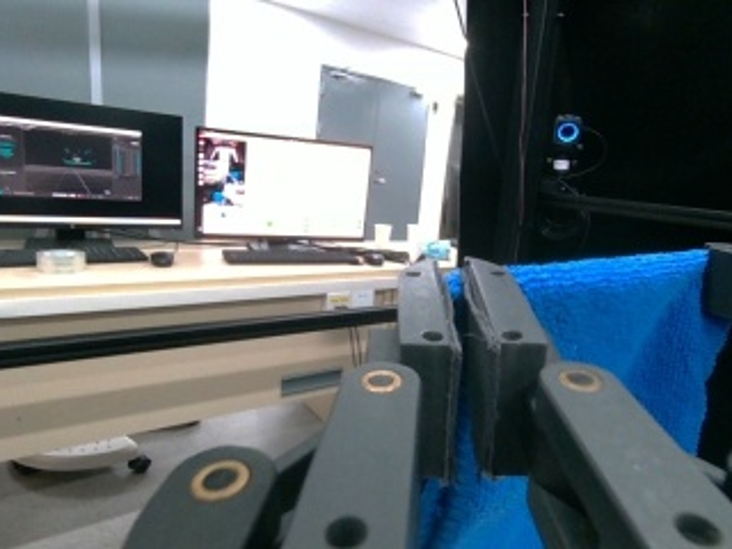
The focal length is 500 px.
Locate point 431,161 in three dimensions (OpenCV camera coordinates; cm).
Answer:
(72.9, -125.6, 547.3)

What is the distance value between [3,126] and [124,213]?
35.9 cm

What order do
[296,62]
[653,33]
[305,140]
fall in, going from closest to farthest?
[653,33], [305,140], [296,62]

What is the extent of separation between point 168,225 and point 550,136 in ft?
3.98

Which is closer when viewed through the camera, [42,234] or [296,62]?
[42,234]

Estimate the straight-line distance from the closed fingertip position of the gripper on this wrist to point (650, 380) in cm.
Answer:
10.7

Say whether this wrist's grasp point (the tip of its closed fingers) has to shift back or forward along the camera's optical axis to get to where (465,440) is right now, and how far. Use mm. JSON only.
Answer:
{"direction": "back", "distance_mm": 20}

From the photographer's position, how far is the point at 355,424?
0.06m

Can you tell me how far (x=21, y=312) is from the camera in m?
1.12

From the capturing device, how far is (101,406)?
1302 millimetres

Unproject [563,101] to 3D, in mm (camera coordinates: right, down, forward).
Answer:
(582, -508, 1418)

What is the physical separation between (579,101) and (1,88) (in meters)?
1.71

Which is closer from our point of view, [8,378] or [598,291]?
[598,291]

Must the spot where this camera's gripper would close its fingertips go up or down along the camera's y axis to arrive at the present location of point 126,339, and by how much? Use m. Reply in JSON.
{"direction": "down", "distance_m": 0.114}

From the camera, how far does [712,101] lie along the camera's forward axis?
107.9 cm

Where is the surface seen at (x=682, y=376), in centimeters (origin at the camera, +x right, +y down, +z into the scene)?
(11.8, 3.8, 17.6)

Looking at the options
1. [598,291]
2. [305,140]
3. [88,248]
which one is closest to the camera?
[598,291]

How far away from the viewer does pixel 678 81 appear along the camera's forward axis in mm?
1138

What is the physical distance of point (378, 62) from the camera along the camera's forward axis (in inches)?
190.58

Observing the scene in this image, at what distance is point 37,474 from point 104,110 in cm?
117.1

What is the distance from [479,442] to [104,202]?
1.68 meters

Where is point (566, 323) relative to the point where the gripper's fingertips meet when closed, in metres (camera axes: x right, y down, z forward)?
(0.037, 0.006, 0.019)

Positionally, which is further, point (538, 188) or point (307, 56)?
point (307, 56)

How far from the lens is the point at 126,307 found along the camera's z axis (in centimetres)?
122.2

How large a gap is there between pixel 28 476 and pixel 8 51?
130.9 cm

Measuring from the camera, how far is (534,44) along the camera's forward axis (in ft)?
4.38

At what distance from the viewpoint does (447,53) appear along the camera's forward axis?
5.21 m
